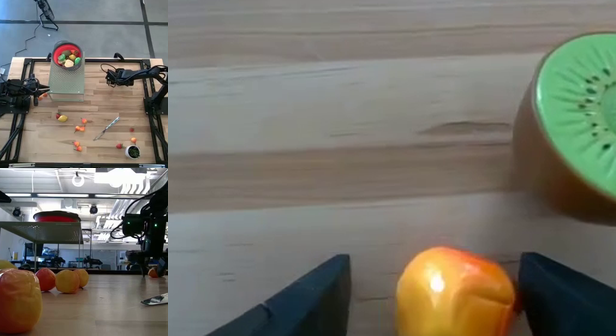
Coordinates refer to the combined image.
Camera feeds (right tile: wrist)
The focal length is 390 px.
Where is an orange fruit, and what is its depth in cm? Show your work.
Location: (454, 311)
Endpoints: (394, 293), (508, 332)
Span in pixels = sqrt((508 - 394)**2 + (332 - 293)**2) = 120 px
Actual span ~ 2.8 cm
Depth = focal length * actual span / span in pixels = 390 * 2.8 / 120 = 9.1 cm
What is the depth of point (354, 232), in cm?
11.1
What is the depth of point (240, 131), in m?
0.11
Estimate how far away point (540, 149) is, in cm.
8.5
